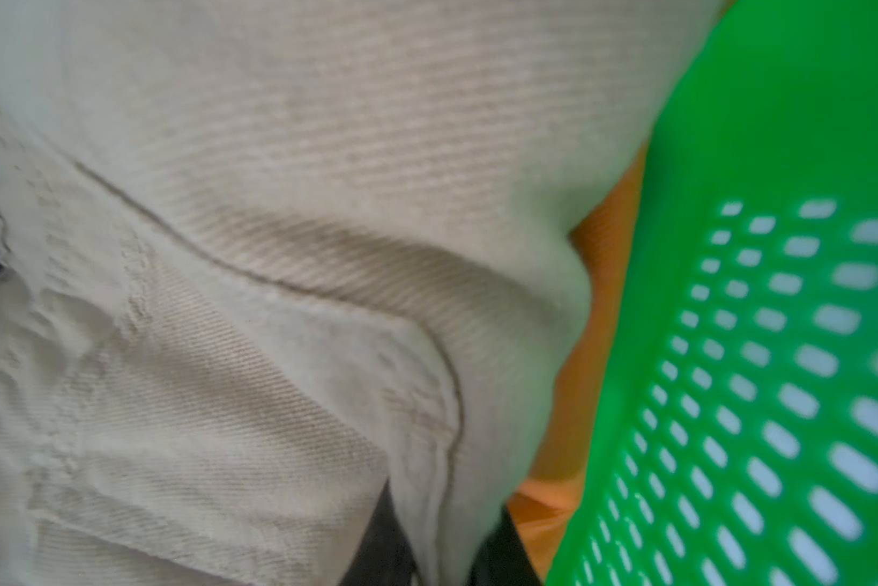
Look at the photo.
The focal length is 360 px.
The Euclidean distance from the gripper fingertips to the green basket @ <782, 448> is 99 mm.
